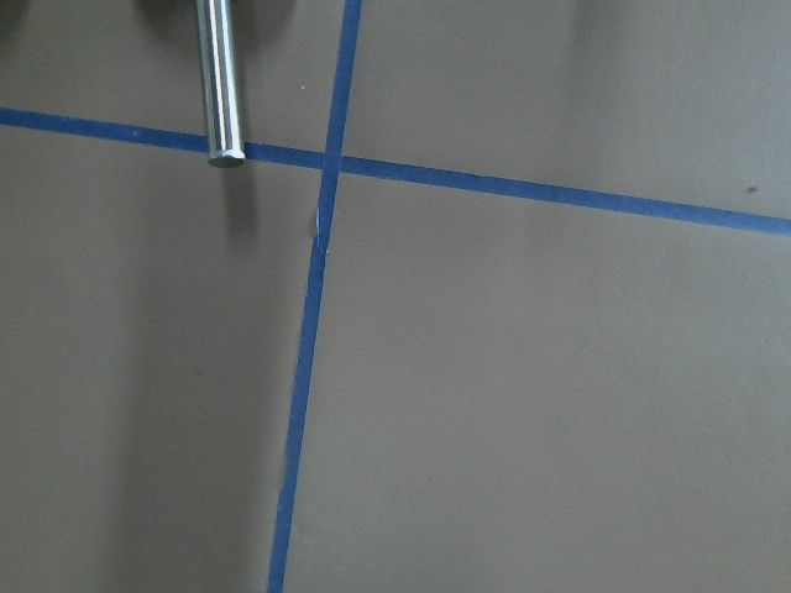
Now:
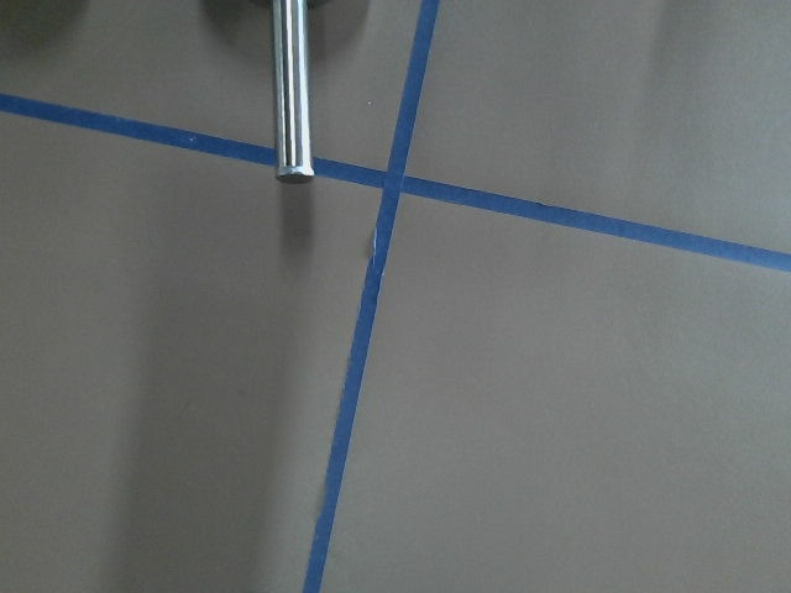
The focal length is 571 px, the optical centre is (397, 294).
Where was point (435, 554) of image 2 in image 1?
[395, 516]
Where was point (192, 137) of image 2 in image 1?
[135, 131]
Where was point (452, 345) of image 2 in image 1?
[398, 315]
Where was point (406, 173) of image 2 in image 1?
[343, 153]
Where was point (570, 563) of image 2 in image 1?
[525, 518]
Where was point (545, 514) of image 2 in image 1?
[498, 472]
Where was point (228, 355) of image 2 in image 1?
[183, 338]
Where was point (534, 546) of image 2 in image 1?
[489, 503]
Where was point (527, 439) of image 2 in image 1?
[475, 401]
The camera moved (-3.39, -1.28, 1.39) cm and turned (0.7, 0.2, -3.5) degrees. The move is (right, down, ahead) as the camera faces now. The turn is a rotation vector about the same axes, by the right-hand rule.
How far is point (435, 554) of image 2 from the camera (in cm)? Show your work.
In image 1: (395, 516)
Lens distortion: small
Corrected for the turn = (395, 516) rotated by (-0.7, -0.2, 3.5) degrees = (379, 523)
Parallax in x = 379 − 435 = -56 px
Pixels from centre = 379 − 397 = -18 px
Depth = (focal length × move right − pixels from centre × move ahead) ÷ parallax = (571 × (-3.39) − (-18) × 1.39) ÷ (-56) = (-1935.69 − (-25.02)) ÷ (-56) = -1910.67 ÷ (-56) = 34.1 cm
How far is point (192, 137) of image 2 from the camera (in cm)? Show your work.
In image 1: (135, 131)
Lens distortion: small
Corrected for the turn = (135, 131) rotated by (-0.7, -0.2, 3.5) degrees = (144, 123)
Parallax in x = 144 − 192 = -48 px
Pixels from centre = 144 − 397 = -253 px
Depth = (focal length × move right − pixels from centre × move ahead) ÷ parallax = (571 × (-3.39) − (-253) × 1.39) ÷ (-48) = (-1935.69 − (-351.67)) ÷ (-48) = -1584.02 ÷ (-48) = 33.0 cm
